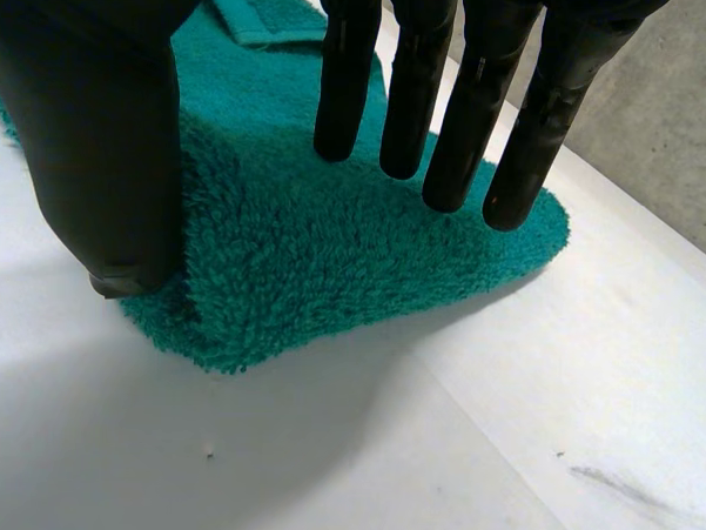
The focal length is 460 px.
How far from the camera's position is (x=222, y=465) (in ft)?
0.33

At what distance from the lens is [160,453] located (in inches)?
3.80

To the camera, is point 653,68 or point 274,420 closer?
point 274,420

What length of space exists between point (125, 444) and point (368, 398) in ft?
0.21

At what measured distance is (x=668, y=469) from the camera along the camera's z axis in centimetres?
17.9

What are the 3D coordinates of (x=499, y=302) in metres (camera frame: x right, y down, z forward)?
(0.066, 0.017, 0.209)

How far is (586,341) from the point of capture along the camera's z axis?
22.1 centimetres

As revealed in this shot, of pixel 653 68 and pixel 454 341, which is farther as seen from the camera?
pixel 653 68

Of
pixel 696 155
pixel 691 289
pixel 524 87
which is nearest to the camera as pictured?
pixel 691 289

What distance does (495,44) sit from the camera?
0.11 m

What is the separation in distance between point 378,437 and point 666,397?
171mm

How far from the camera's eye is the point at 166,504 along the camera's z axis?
0.297 feet

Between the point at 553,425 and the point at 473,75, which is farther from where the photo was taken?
the point at 553,425

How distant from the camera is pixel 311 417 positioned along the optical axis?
0.391 feet

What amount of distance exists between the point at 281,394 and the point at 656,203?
60.0 centimetres

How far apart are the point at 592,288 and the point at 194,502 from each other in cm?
25.1

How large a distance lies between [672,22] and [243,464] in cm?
65.3

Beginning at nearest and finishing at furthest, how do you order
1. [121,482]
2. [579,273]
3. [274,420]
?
[121,482] < [274,420] < [579,273]

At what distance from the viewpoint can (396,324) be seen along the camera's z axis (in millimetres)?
162

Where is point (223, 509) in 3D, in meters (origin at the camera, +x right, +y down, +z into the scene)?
(-0.026, 0.050, 0.094)

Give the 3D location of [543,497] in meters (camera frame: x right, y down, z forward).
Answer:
(0.056, 0.069, 0.138)

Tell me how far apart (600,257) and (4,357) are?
0.34 m

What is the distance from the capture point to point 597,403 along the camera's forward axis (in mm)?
187
